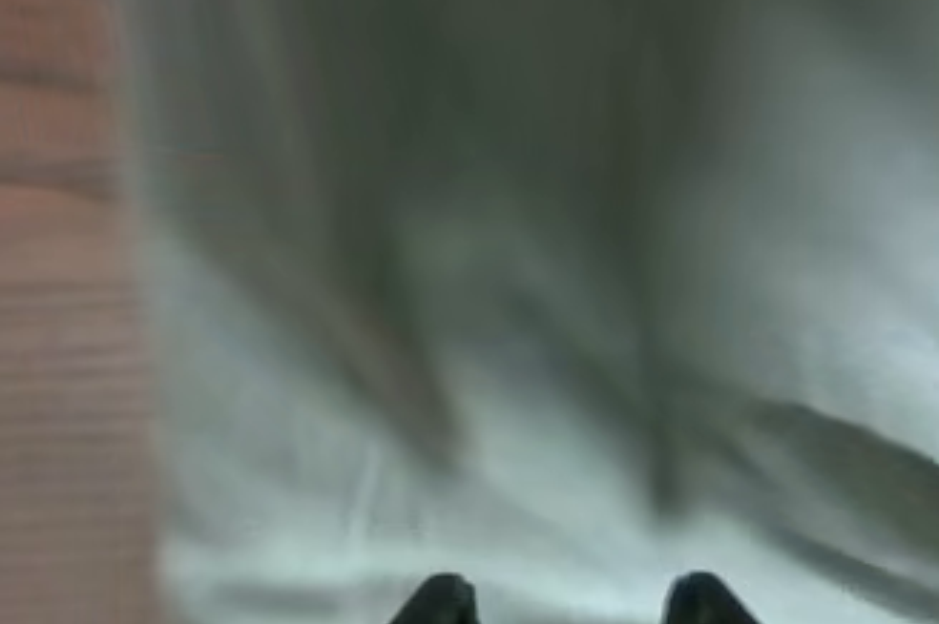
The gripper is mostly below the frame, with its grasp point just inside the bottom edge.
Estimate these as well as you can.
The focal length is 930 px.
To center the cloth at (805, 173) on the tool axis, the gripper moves 3.8 cm to the right and 2.4 cm up.
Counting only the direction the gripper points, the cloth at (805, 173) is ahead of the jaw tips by 7.0 cm.
